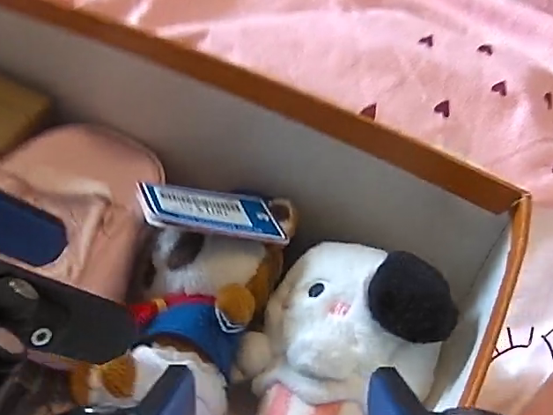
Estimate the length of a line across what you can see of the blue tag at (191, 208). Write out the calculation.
Physical size ≈ 6.2 cm
Endpoints: (140, 201), (278, 222)
Size in the image = √((278 - 140)² + (222 - 201)²) = 140 px
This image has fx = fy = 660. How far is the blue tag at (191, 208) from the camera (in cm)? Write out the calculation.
Distance = focal length · physical size / size in the image = 660 · 6.2 / 140 = 29.2 cm
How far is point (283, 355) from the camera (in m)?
0.259
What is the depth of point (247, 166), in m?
0.309
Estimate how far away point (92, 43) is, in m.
0.296
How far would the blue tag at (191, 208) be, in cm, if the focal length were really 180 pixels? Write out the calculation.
Distance = focal length · physical size / size in the image = 180 · 6.2 / 140 = 8.0 cm
